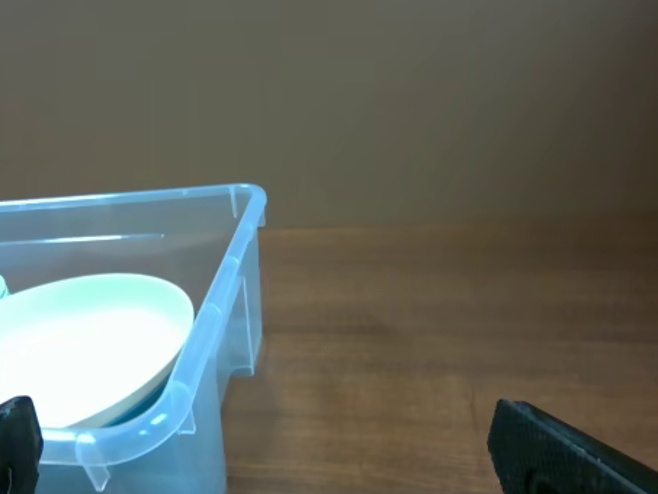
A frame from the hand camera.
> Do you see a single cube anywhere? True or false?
False.
